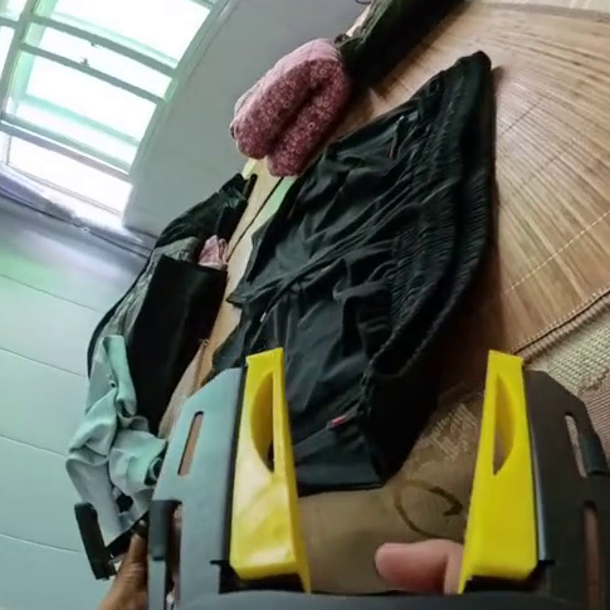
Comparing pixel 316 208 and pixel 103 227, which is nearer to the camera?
pixel 316 208

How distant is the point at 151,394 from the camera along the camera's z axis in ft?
4.090

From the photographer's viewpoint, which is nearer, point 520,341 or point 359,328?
point 520,341

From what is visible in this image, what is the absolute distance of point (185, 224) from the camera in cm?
161.4

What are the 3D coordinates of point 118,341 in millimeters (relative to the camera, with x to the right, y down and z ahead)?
(-779, 124, 1384)

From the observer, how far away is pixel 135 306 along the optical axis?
4.664 feet

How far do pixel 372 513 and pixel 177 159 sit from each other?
137.70 inches

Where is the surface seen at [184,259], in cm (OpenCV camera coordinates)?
(-49.2, -19.0, 142.0)

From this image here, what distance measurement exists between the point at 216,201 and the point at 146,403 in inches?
38.56

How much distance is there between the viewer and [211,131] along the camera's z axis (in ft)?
9.719

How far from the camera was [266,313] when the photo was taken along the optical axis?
0.653m

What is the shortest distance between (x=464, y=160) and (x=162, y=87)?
334.8 centimetres

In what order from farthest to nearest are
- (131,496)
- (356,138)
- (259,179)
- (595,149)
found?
(259,179), (131,496), (356,138), (595,149)

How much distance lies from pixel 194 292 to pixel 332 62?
830mm

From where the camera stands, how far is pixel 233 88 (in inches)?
106.20

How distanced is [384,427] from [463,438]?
6.2 centimetres

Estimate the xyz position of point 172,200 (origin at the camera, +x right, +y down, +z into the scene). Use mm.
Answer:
(-1340, -1056, 3437)

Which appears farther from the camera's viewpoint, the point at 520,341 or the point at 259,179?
the point at 259,179

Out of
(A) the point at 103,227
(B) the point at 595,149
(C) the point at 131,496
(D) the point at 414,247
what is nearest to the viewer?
(B) the point at 595,149

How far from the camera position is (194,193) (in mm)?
3379

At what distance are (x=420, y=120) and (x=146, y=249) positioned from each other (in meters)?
3.781

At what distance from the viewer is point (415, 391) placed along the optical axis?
0.834 ft

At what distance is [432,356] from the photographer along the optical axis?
263mm
